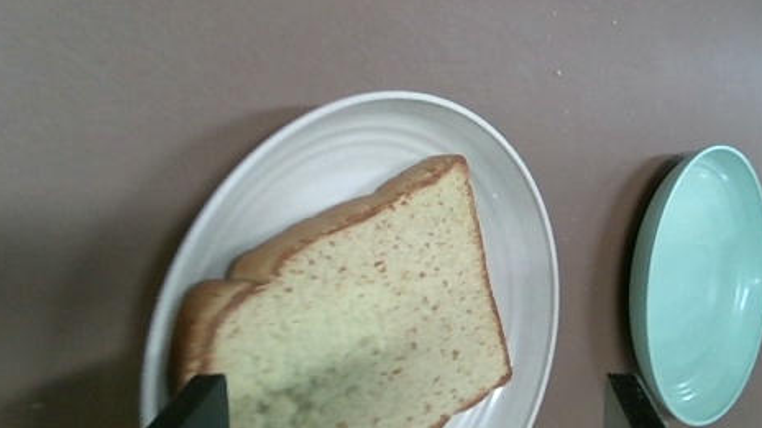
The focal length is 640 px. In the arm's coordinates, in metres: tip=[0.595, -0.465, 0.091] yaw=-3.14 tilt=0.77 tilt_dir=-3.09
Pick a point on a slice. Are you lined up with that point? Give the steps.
Slice: pixel (352, 332)
Where the gripper would land if it went straight down: (268, 318)
Offset right in the picture ≈ 0.036 m
Offset up in the picture ≈ -0.014 m
Picture right, in the arm's axes = (cos(yaw), sin(yaw)) = (cos(-3.14), sin(-3.14)) = (-1.000, -0.002)
Picture up, in the arm's axes = (-sin(yaw), cos(yaw)) = (0.002, -1.000)
Move = offset right · picture right + offset up · picture up = 0.036 · (-1.000, -0.002) + (-0.014) · (0.002, -1.000) = (-0.036, 0.014) m
Target = tip + move = (0.595, -0.465) + (-0.036, 0.014) = (0.559, -0.451) m
Length of the move = √((-0.036)² + 0.014²) = 0.039 m
Lined up (within 0.02 m)? 0.039 ≥ 0.02, so no
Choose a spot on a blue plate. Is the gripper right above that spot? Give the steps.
Blue plate: pixel (700, 287)
Where the gripper would land if it went straight down: (268, 318)
Offset right in the picture ≈ 0.365 m
Offset up in the picture ≈ -0.067 m (measured parallel to the ground, though from here the point appears above the landing spot)
Picture right, in the arm's axes = (cos(yaw), sin(yaw)) = (cos(-3.14), sin(-3.14)) = (-1.000, -0.002)
Picture up, in the arm's axes = (-sin(yaw), cos(yaw)) = (0.002, -1.000)
Move = offset right · picture right + offset up · picture up = 0.365 · (-1.000, -0.002) + (-0.067) · (0.002, -1.000) = (-0.365, 0.066) m
Target = tip + move = (0.595, -0.465) + (-0.365, 0.066) = (0.230, -0.399) m
Length of the move = √((-0.365)² + 0.066²) = 0.371 m
Lined up (within 0.02 m)? 0.371 ≥ 0.02, so no
